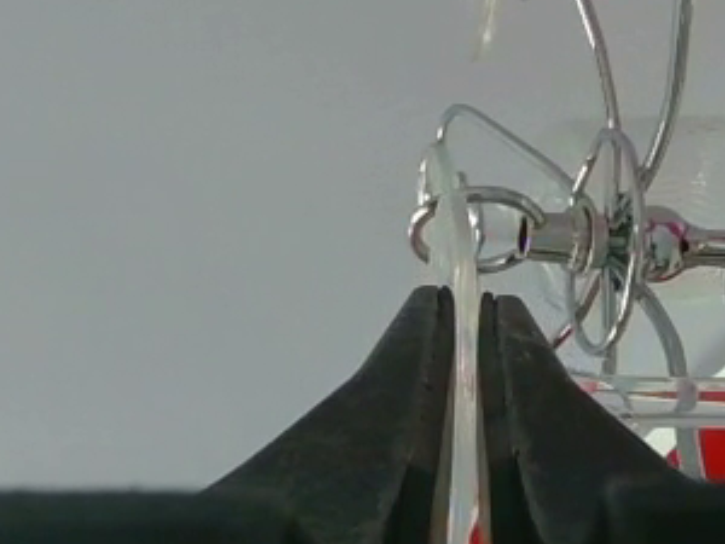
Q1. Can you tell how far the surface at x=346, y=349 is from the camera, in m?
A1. 0.816 m

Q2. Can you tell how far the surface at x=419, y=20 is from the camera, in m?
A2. 0.485 m

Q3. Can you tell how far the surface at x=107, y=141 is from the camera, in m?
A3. 0.572 m

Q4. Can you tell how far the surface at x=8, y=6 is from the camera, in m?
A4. 0.481 m

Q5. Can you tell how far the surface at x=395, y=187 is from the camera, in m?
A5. 0.613 m

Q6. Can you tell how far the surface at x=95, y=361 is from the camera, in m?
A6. 0.812 m

